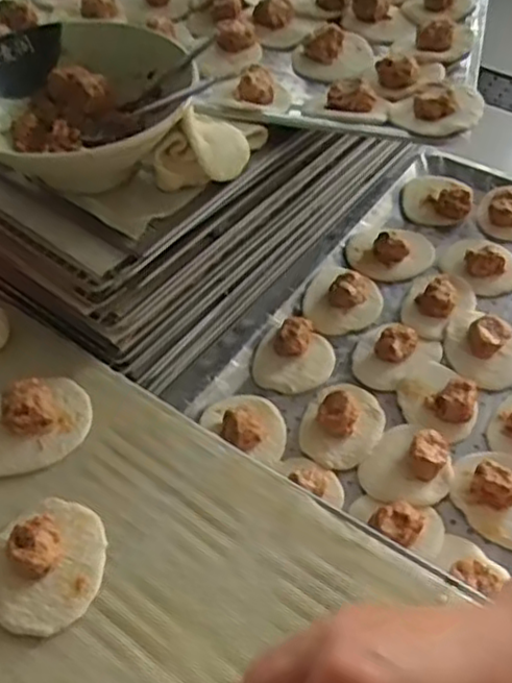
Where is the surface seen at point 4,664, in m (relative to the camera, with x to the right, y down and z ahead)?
(-0.170, 0.220, 0.492)

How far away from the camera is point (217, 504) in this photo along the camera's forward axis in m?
0.559

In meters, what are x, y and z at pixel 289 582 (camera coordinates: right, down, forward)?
(0.024, 0.175, 0.516)

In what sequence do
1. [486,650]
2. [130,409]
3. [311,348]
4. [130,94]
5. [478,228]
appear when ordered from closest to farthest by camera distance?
[486,650], [130,409], [130,94], [311,348], [478,228]

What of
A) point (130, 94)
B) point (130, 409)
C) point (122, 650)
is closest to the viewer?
point (122, 650)

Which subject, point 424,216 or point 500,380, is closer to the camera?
point 500,380

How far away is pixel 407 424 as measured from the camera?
702 mm

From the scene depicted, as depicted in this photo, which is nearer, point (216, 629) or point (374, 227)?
point (216, 629)

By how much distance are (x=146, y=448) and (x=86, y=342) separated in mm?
144

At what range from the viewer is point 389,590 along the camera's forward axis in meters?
0.506

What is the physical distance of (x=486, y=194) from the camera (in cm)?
90.0

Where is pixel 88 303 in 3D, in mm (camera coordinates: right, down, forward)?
(-144, -32, 625)

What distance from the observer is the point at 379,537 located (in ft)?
1.746

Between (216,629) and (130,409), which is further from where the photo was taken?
(130,409)

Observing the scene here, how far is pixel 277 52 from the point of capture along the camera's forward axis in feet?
2.560

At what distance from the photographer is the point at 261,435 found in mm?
699

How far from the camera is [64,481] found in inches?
22.71

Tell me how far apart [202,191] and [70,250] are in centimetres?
12.7

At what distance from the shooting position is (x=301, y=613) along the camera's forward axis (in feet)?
1.646

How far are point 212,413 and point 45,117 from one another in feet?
1.041

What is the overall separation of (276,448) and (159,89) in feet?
1.172

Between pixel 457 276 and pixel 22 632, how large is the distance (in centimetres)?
58.2

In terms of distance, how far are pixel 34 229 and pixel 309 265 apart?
0.323 metres
